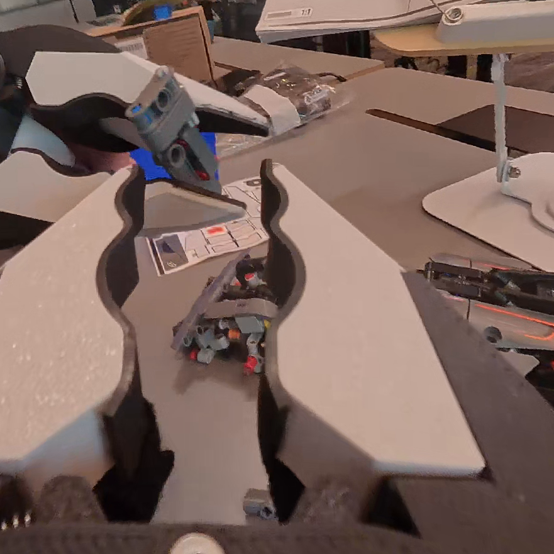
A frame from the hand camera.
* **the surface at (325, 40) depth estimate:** 2.74 metres.
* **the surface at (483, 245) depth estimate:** 0.44 metres.
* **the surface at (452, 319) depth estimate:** 0.09 metres.
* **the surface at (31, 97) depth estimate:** 0.19 metres.
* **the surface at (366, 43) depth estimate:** 1.13 metres.
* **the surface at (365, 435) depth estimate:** 0.07 metres.
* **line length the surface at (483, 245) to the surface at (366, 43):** 0.86 metres.
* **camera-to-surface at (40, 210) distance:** 0.17 metres.
